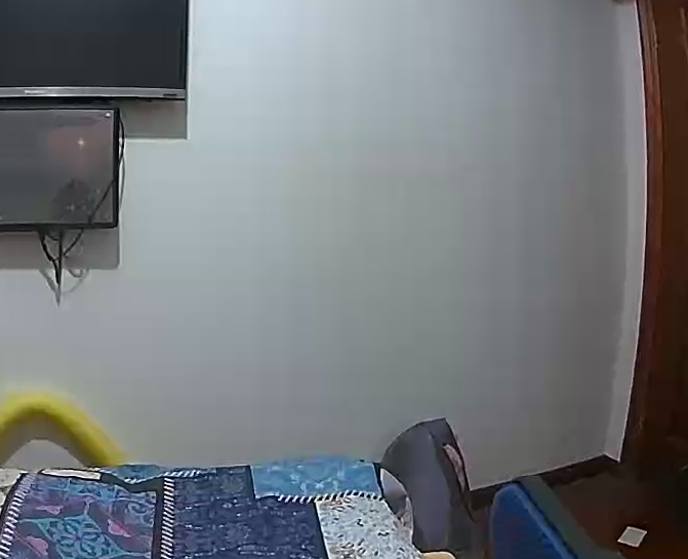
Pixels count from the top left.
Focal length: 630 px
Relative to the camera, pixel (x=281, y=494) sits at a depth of 83.4 centimeters.
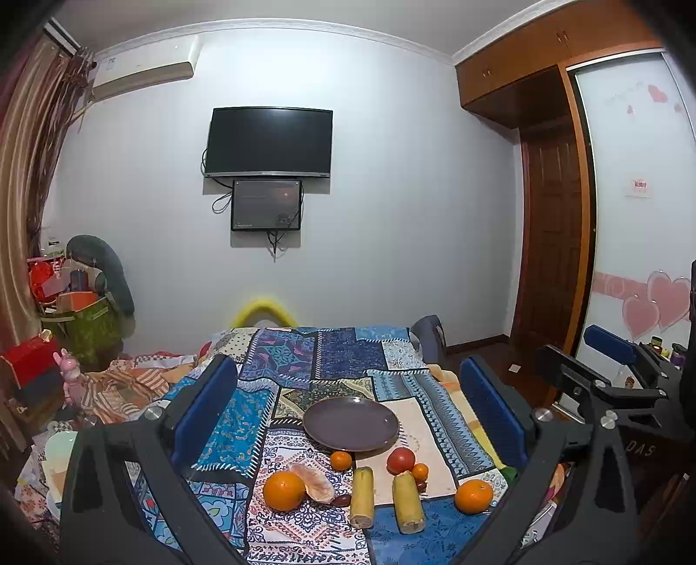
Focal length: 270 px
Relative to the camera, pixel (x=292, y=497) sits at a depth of 27.1 centimeters.
